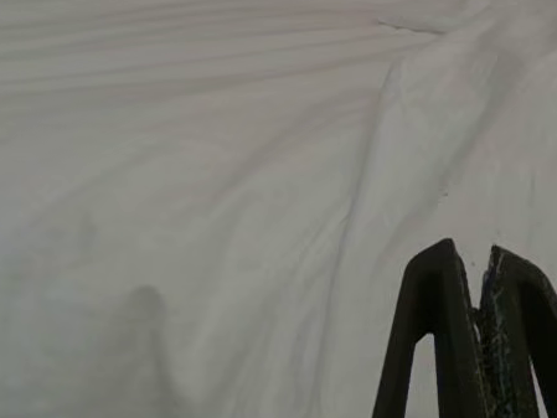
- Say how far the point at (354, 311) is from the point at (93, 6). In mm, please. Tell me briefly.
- ~552 mm
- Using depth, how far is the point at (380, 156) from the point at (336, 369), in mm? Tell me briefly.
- Around 121 mm, point to point.
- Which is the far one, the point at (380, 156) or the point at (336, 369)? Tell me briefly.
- The farther one is the point at (380, 156).
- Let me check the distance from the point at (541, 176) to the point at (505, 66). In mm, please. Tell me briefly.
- roughly 113 mm
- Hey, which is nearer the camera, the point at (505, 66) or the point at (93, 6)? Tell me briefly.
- The point at (505, 66) is in front.
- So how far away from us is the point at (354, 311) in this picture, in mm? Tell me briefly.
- The depth is 346 mm.
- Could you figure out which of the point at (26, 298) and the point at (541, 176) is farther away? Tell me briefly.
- The point at (26, 298) is deeper.
